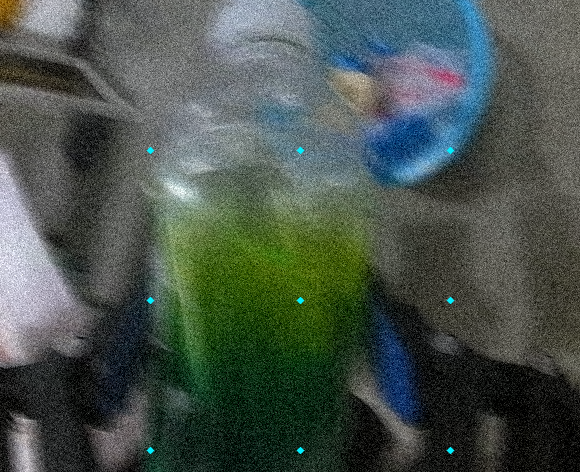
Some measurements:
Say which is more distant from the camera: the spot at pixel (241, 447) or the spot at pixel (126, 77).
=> spot at pixel (126, 77)
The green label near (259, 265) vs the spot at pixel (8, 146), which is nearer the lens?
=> green label near (259, 265)
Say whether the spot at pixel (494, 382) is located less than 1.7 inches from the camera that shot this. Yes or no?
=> No.
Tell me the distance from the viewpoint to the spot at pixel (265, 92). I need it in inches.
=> 3.8
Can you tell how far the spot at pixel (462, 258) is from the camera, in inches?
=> 19.6
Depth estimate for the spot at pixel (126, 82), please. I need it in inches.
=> 39.9
